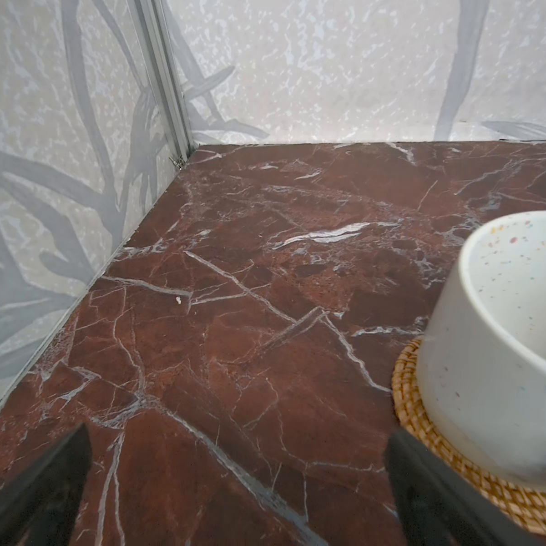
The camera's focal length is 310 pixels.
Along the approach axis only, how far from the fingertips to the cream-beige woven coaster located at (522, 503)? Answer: 2.2cm
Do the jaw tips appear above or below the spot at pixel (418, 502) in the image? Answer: above
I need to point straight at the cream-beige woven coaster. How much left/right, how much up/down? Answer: right: 13.8cm, down: 7.1cm
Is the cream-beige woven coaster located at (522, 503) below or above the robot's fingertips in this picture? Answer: below
